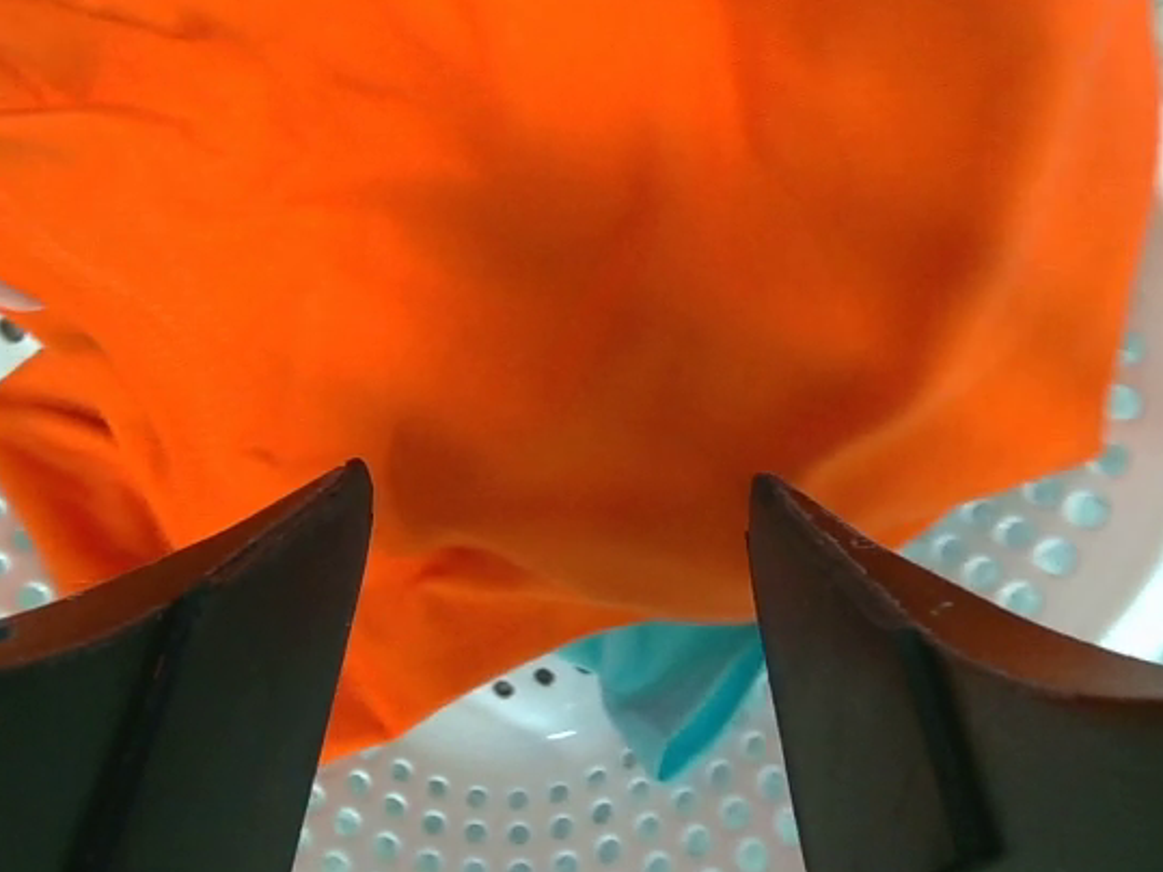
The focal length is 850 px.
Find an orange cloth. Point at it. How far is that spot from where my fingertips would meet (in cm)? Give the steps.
Where the fingertips would meet: pixel (556, 490), depth ≈ 14.9 cm
Orange cloth: pixel (572, 195), depth ≈ 14.1 cm
Forward = object depth − fingertip depth = 14.1 − 14.9 = -0.8 cm
Right of the fingertips ≈ 0.3 cm
Down from the fingertips ≈ -5.0 cm
Distance = √(forward² + right² + down²) = √((-0.8)² + 0.3² + (-5.0)²) = 5.1 cm
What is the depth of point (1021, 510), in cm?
18.7
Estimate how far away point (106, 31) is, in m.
0.156
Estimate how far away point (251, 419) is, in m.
0.182
